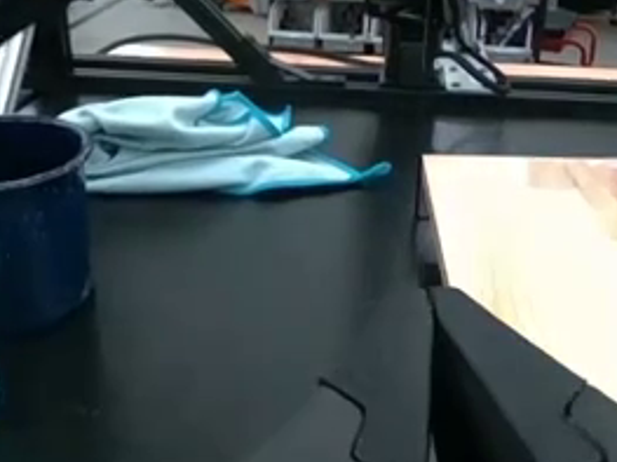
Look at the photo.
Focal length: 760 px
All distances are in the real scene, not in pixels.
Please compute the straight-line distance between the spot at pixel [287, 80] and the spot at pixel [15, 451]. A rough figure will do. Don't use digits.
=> Forty-nine centimetres.
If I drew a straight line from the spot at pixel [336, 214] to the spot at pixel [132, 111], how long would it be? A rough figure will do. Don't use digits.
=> Seventeen centimetres.
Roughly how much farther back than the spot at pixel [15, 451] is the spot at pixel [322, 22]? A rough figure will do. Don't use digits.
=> Two hundred ten centimetres.
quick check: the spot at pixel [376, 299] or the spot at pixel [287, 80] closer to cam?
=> The spot at pixel [376, 299].
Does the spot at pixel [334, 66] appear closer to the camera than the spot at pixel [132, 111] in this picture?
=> No.
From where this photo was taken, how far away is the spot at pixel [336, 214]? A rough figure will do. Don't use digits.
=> Fifty-three centimetres.
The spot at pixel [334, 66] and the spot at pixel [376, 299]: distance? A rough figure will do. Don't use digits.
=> Forty centimetres.
